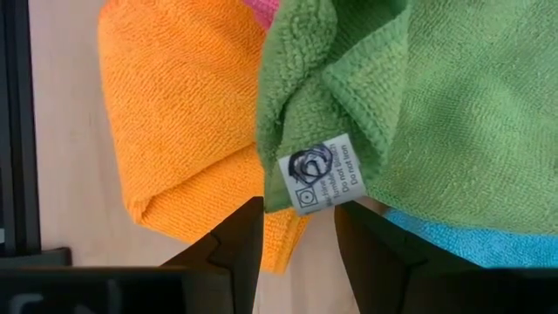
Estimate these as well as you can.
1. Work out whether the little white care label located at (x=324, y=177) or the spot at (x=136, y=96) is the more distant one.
Of the little white care label located at (x=324, y=177) and the spot at (x=136, y=96), the more distant from the viewpoint is the spot at (x=136, y=96).
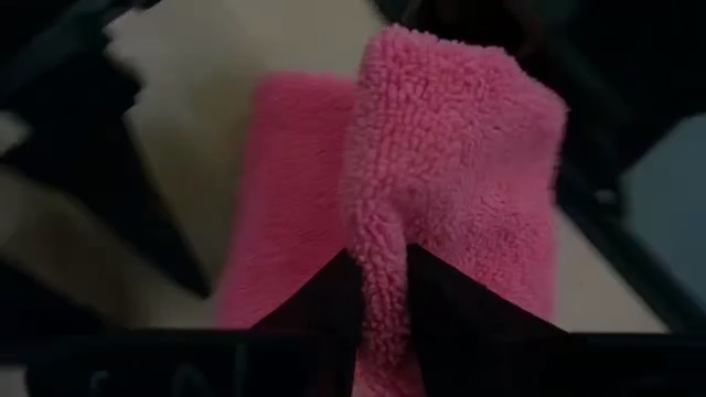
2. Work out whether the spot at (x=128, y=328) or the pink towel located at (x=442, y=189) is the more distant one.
Of the spot at (x=128, y=328) and the pink towel located at (x=442, y=189), the more distant from the viewpoint is the spot at (x=128, y=328).
